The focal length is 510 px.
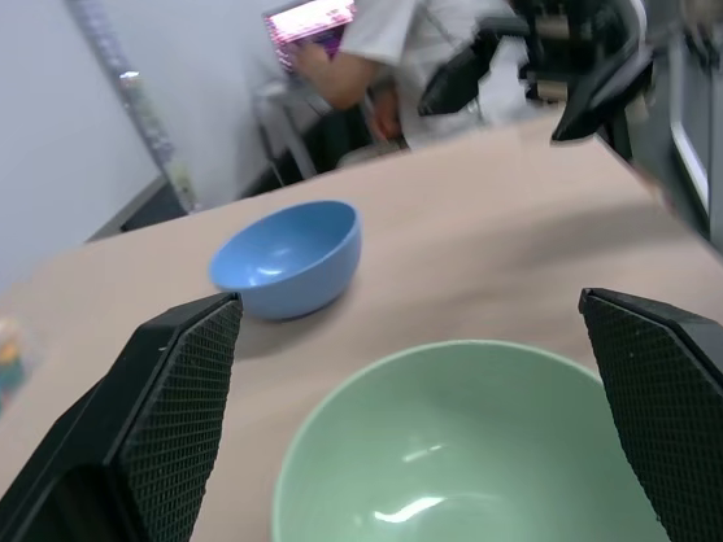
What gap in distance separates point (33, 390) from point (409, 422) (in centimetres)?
38.2

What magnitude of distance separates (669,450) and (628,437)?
0.039 ft

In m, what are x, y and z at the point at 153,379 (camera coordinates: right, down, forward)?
(-0.027, 0.014, 0.067)

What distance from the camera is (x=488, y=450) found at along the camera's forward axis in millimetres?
251

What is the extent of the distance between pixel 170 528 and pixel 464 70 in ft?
0.848

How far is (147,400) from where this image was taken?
0.064m

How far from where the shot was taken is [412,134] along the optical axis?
1103mm

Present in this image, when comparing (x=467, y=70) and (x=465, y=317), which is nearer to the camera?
(x=467, y=70)

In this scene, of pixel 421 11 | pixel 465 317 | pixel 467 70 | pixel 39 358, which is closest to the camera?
pixel 467 70

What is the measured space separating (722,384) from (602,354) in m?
0.032

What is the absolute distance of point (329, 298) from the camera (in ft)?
1.367

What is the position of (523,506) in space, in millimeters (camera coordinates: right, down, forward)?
(74, 107, 232)

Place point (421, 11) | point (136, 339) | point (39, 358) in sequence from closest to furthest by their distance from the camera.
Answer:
1. point (136, 339)
2. point (39, 358)
3. point (421, 11)

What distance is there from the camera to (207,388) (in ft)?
0.272

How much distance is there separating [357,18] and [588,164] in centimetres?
69.3

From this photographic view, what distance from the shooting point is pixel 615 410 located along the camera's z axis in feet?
0.302

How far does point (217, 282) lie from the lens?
1.369 feet

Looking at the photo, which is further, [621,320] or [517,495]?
[517,495]

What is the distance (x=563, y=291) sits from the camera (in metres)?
0.348

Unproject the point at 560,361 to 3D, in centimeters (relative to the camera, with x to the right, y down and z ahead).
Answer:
(8.4, 3.8, 21.6)

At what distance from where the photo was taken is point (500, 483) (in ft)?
0.799

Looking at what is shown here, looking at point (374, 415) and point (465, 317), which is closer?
point (374, 415)

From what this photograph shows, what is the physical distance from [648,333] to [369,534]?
0.199 m
